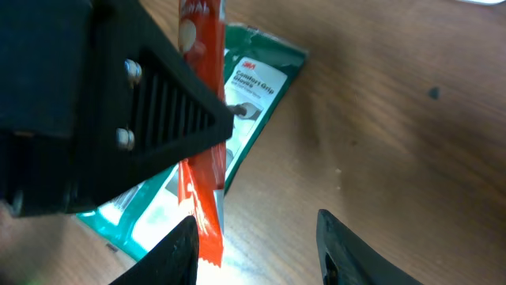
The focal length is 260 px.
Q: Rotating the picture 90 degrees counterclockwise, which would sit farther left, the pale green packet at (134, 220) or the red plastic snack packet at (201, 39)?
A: the red plastic snack packet
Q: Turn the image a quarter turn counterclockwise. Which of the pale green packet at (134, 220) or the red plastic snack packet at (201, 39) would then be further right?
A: the pale green packet
